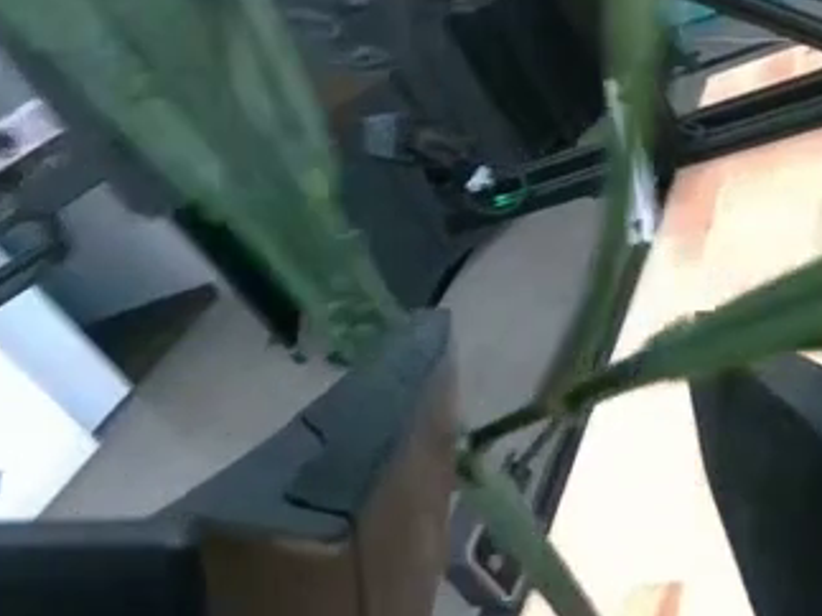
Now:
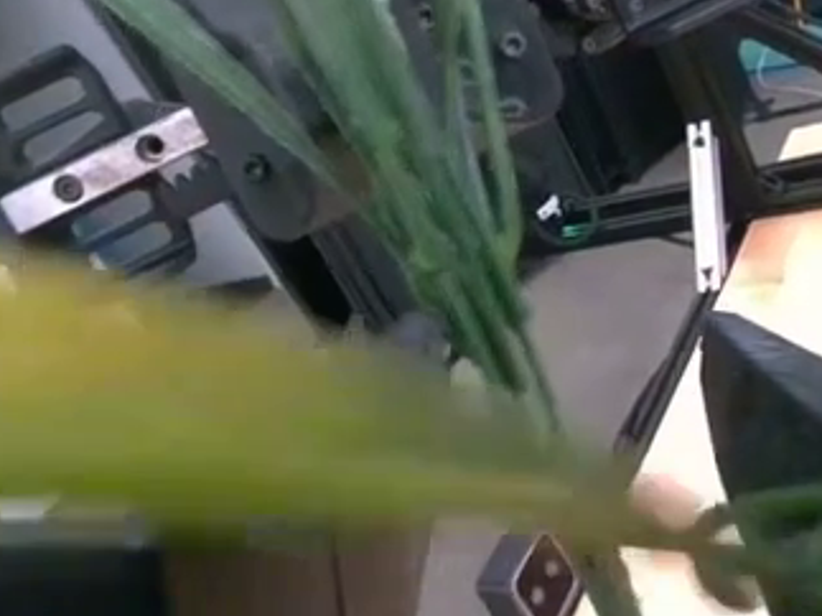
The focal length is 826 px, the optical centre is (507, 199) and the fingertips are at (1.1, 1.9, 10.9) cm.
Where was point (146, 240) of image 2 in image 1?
[15, 243]
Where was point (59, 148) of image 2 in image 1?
out of view
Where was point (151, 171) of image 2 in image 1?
[6, 169]
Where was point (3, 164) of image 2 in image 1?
out of view
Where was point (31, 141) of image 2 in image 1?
out of view
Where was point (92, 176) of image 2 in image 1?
out of view
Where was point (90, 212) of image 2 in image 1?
out of view
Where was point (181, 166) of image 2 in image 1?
[40, 160]
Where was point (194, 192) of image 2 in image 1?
[59, 184]
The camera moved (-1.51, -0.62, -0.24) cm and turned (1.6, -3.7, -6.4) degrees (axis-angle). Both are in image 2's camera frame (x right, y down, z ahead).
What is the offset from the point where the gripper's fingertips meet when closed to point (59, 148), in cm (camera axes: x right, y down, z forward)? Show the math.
Same point in image 1: out of view, so can't triangulate
Depth ~ 18.8 cm
Right of the camera = (x - centre x) * depth / focal length = (59 - 507) * 18.8 / 826 = -10.2 cm
Down from the camera = (y - centre y) * depth / focal length = (148 - 199) * 18.8 / 826 = -1.2 cm
Offset = (right, down, depth) - fingertips = (-10.2, -1.2, 18.8) - (1.1, 1.9, 10.9) = (-11.3, -3.1, 7.9) cm
Between the fingers? no
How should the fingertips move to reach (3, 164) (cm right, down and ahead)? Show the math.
Same point in image 1: out of view, so can't triangulate
Depth ~ 18.5 cm
Right of the camera = (x - centre x) * depth / focal length = (3 - 507) * 18.5 / 826 = -11.3 cm
Down from the camera = (y - centre y) * depth / focal length = (164 - 199) * 18.5 / 826 = -0.8 cm
Offset = (right, down, depth) - fingertips = (-11.3, -0.8, 18.5) - (1.1, 1.9, 10.9) = (-12.4, -2.7, 7.6) cm
Between the fingers? no
